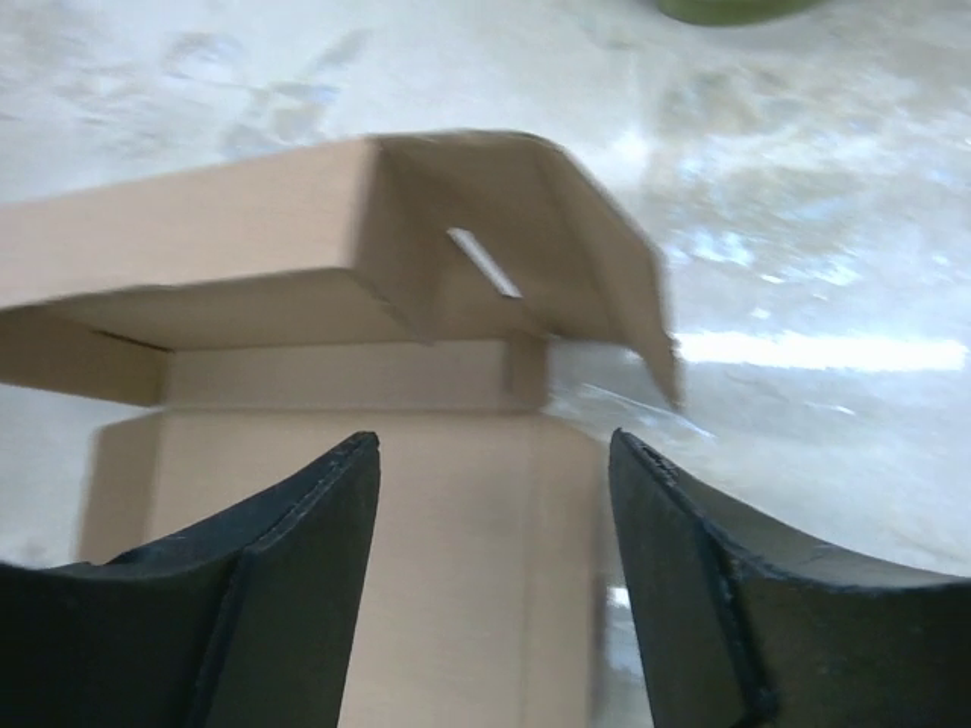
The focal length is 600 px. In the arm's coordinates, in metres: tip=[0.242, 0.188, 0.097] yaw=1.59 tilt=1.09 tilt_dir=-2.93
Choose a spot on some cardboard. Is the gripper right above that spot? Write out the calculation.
Cardboard: pixel (261, 345)
Where the gripper would land: (570, 457)
Error right in the picture ≈ -0.140 m
Error up in the picture ≈ 0.052 m
Picture right, in the arm's axes = (cos(yaw), sin(yaw)) = (cos(1.59), sin(1.59)) = (-0.019, 1.000)
Picture up, in the arm's axes = (-sin(yaw), cos(yaw)) = (-1.000, -0.019)
Move = error right × picture right + error up × picture up = -0.140 × (-0.019, 1.000) + 0.052 × (-1.000, -0.019) = (-0.049, -0.141) m
New position = tip + move = (0.242, 0.188) + (-0.049, -0.141) = (0.193, 0.047) m
Distance to move = √((-0.049)² + (-0.141)²) = 0.149 m
Lined up (within 0.02 m)? 0.149 ≥ 0.02, so no
